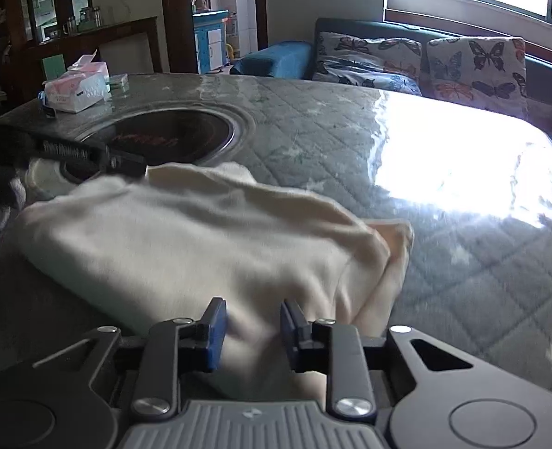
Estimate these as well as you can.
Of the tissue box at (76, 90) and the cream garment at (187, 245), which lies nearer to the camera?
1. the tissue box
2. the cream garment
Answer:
2
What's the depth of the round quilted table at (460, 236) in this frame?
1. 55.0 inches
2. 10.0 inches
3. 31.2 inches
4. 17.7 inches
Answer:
2
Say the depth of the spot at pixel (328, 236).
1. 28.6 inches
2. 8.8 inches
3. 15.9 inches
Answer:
2
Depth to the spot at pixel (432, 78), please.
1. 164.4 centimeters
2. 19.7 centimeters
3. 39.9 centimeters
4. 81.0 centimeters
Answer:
1
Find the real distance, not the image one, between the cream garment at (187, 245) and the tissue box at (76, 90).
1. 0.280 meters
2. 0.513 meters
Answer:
2
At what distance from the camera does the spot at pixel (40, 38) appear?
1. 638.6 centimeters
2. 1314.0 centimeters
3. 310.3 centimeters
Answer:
3
